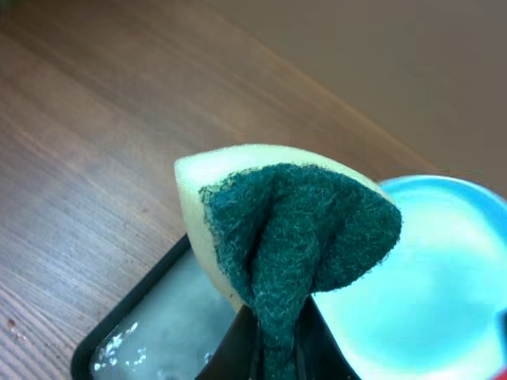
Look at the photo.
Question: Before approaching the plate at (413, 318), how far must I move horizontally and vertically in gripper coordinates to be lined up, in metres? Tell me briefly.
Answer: Shift 0.110 m to the right and 0.147 m down.

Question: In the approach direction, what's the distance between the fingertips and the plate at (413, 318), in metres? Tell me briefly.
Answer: The plate: 0.136 m.

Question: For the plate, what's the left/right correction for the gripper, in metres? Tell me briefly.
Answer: Approximately 0.110 m to the right.

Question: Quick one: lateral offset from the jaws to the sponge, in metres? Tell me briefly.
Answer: About 0.004 m to the right.

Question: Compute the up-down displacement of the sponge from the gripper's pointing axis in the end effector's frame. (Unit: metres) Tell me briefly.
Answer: Just 0.032 m up.

